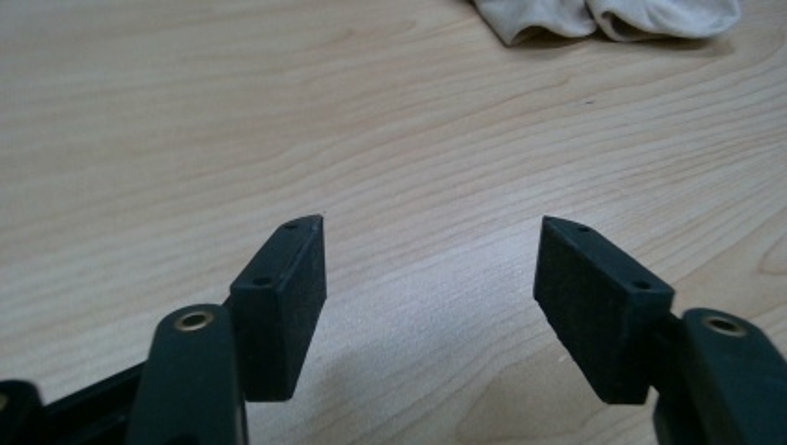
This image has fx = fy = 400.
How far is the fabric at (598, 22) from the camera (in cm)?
25.0
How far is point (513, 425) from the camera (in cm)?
11.2
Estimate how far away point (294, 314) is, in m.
0.08
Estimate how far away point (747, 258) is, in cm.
15.2
